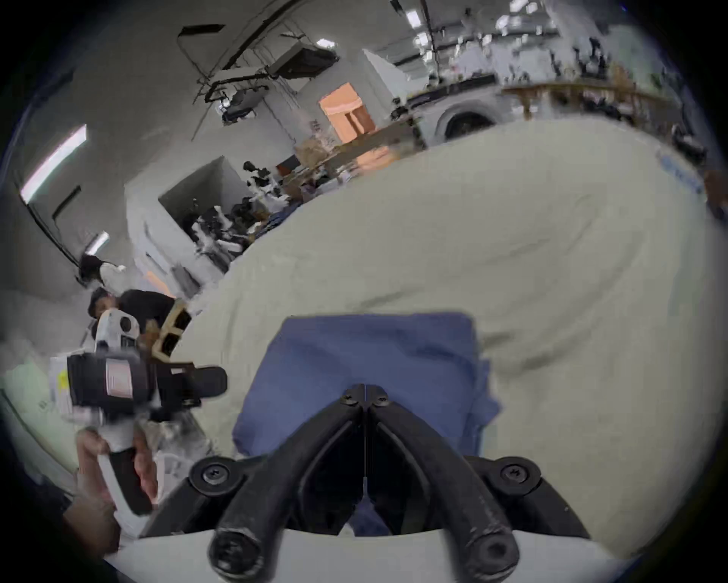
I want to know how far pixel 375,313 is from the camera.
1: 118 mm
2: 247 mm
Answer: 2
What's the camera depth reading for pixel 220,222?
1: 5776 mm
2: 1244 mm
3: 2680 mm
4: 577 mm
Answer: 3
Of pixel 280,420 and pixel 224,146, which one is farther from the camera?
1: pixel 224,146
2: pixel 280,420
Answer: 1
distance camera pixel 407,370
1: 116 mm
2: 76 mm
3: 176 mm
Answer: 3
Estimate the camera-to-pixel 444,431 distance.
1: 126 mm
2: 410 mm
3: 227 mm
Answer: 1
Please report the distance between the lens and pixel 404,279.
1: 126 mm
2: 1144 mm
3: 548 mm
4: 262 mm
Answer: 4
